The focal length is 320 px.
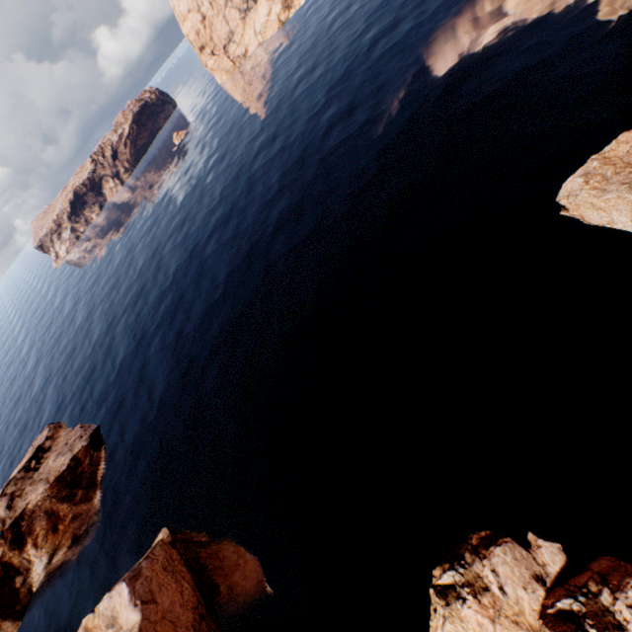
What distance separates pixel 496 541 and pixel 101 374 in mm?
69152

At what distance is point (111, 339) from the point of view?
67938mm

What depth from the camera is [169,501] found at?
35.3 meters

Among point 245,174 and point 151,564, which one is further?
point 245,174

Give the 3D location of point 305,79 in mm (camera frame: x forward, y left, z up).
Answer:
(68938, 2262, 51595)

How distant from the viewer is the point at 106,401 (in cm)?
5588

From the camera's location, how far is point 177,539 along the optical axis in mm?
29031

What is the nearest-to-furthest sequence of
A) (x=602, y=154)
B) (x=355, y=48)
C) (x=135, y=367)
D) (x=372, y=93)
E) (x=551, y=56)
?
(x=602, y=154)
(x=551, y=56)
(x=372, y=93)
(x=135, y=367)
(x=355, y=48)

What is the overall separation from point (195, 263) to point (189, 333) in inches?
662

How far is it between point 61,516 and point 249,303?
4103 centimetres

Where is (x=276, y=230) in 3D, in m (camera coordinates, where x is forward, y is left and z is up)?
(47.81, 6.05, 12.92)

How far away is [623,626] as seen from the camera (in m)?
12.7

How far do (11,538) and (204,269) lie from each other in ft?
151

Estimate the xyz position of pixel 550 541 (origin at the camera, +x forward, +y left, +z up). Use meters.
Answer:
(16.73, -12.42, -11.95)

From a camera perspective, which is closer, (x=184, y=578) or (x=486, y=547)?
(x=486, y=547)

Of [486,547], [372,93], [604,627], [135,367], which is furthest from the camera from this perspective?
[135,367]

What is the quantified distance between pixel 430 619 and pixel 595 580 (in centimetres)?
913

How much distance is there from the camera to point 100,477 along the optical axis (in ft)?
150

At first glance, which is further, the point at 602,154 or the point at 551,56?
the point at 551,56

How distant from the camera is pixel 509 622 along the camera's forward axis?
15.7 meters

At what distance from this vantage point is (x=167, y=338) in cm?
5291

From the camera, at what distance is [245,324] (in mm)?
41719

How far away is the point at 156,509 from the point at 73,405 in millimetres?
41701
